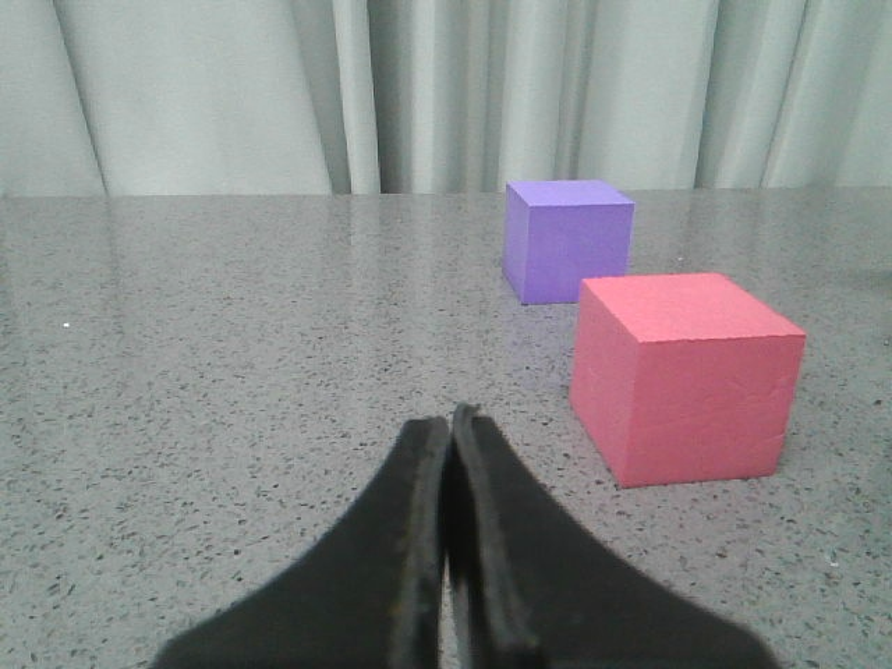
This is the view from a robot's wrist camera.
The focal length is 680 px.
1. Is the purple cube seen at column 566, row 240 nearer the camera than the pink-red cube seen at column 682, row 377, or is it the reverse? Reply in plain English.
Of the purple cube seen at column 566, row 240 and the pink-red cube seen at column 682, row 377, the one in front from the camera's view is the pink-red cube.
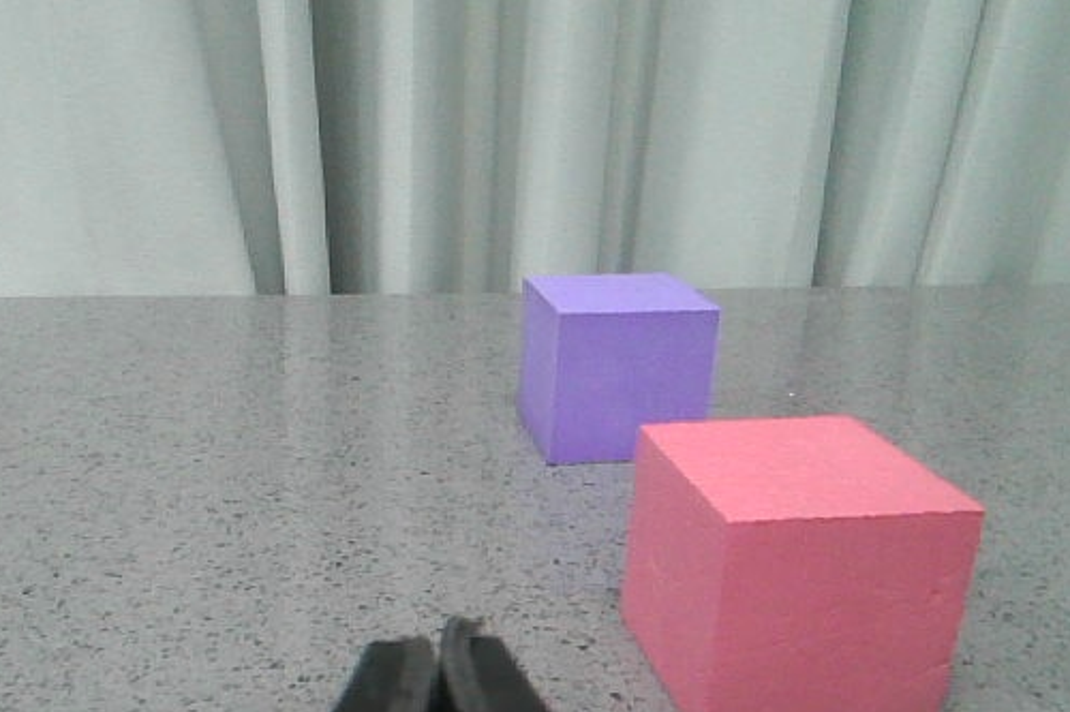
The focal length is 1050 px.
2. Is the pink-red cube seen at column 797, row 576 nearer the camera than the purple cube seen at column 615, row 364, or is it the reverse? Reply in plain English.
Of the pink-red cube seen at column 797, row 576 and the purple cube seen at column 615, row 364, the one in front from the camera's view is the pink-red cube.
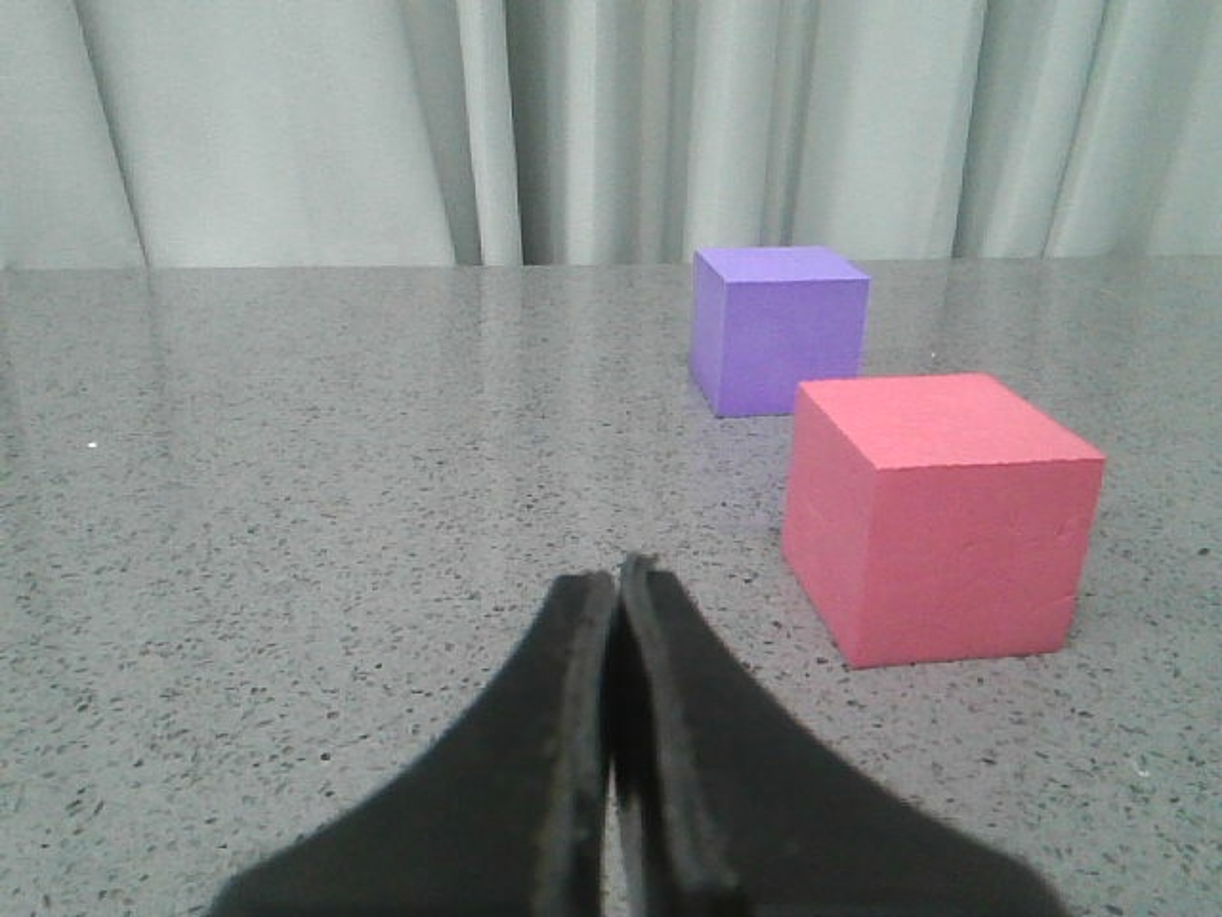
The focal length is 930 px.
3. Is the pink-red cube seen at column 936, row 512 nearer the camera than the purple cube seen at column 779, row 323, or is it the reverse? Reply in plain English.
Of the pink-red cube seen at column 936, row 512 and the purple cube seen at column 779, row 323, the one in front from the camera's view is the pink-red cube.
